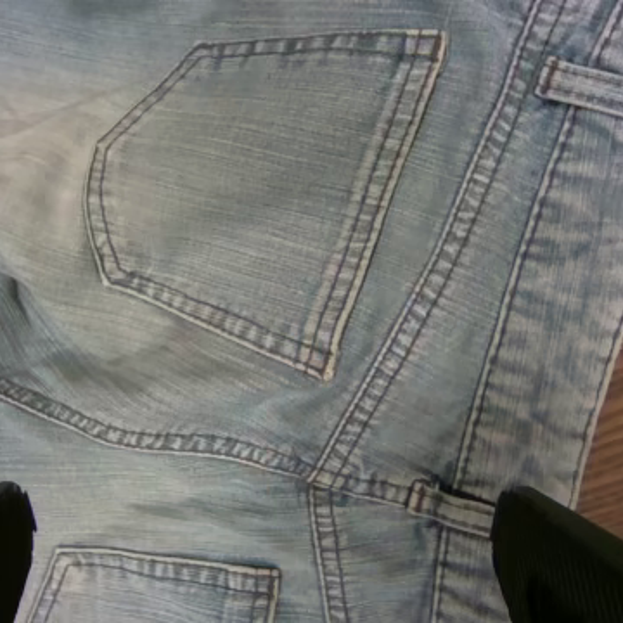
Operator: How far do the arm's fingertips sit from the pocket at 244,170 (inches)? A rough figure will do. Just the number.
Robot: 7
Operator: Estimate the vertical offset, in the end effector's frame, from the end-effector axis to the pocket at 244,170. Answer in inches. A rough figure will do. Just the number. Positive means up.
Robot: 1
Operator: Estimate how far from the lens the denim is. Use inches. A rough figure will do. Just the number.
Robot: 10
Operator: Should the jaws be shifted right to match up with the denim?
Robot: no
